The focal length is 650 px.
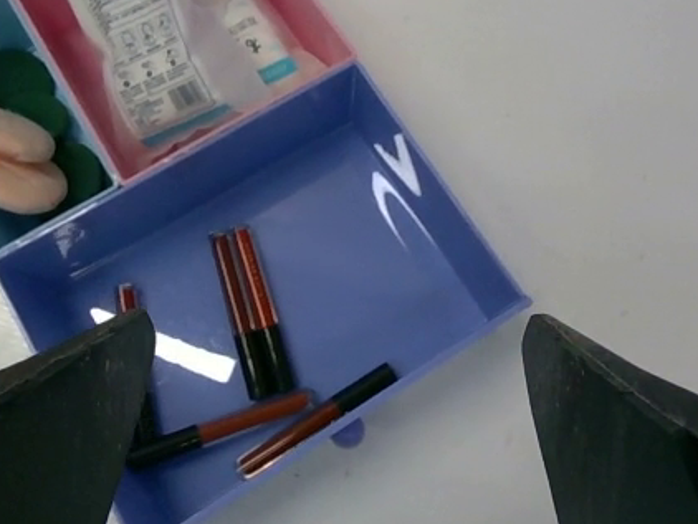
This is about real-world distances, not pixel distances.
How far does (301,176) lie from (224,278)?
8.3 cm

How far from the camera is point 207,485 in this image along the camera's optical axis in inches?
14.41

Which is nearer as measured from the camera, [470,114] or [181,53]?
[181,53]

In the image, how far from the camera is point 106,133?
0.368m

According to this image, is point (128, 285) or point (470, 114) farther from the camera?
point (470, 114)

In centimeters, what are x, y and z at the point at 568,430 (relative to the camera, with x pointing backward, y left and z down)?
(-11.7, -4.0, 3.0)

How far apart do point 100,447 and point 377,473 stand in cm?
27.3

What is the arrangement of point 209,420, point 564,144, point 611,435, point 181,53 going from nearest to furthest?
point 611,435
point 181,53
point 209,420
point 564,144

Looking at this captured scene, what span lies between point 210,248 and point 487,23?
0.819 ft

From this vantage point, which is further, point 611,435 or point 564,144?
point 564,144

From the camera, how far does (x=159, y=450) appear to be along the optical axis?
0.349m

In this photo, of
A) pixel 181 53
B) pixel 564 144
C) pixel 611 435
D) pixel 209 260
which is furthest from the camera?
pixel 564 144

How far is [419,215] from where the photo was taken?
407mm

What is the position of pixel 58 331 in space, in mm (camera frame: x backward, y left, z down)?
(-360, 160, 38)

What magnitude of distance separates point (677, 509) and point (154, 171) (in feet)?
1.019

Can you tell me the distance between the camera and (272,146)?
1.287ft

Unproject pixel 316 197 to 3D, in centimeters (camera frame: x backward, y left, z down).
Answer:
(-41.2, 2.0, -4.1)

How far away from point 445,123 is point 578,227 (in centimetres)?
11.0

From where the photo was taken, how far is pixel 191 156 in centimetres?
34.7

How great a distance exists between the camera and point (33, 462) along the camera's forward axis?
9.9 centimetres

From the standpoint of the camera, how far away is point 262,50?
0.388 meters

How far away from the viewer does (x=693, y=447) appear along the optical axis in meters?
0.075

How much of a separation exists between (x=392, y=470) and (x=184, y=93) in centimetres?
24.1
